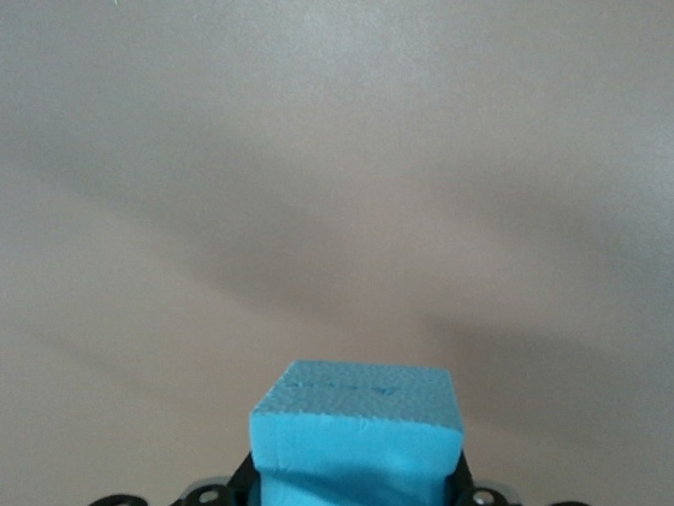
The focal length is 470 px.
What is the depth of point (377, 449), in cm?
12.1
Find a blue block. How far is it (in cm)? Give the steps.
Pixel: (356, 442)
Edge pixels: (257, 469), (451, 471)
Apparent span = √((451 − 257)² + (471 − 469)²) = 194 px
Physical span ≈ 5.2 cm
Distance = focal length × physical span ÷ apparent span = 470 × 5.2 ÷ 194 = 12.6 cm
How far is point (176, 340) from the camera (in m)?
0.342
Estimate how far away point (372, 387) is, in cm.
14.4
